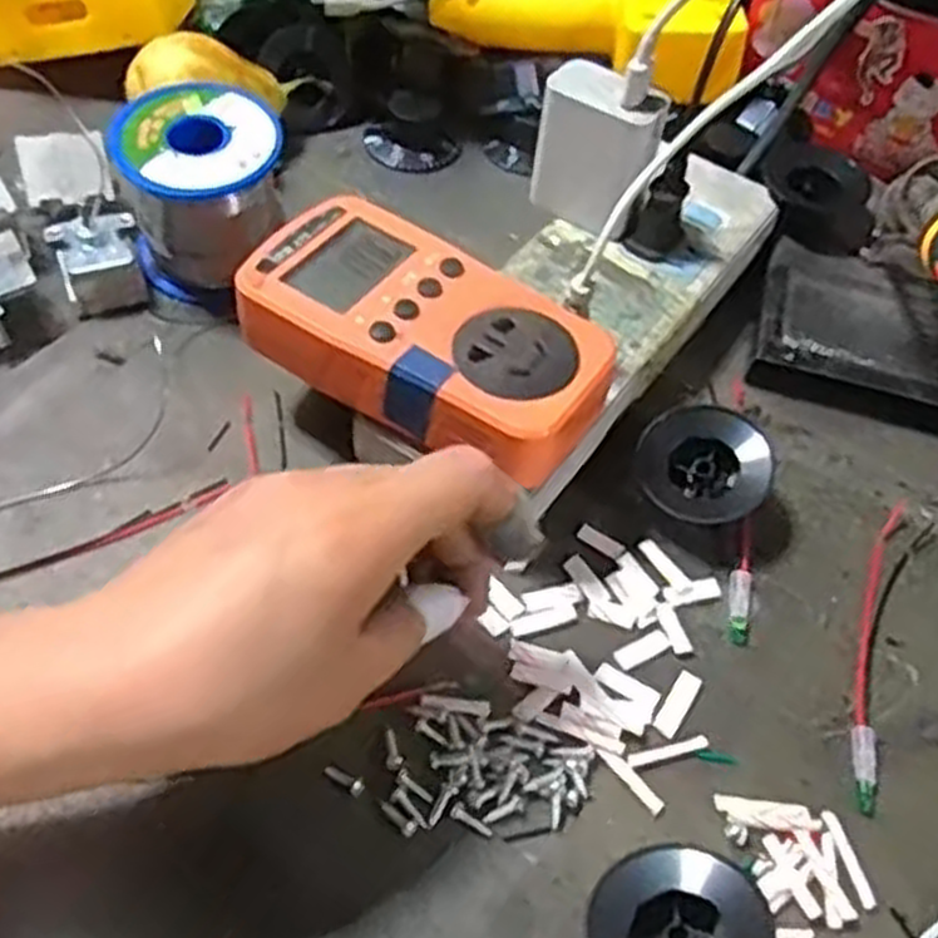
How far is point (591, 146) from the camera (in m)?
0.398
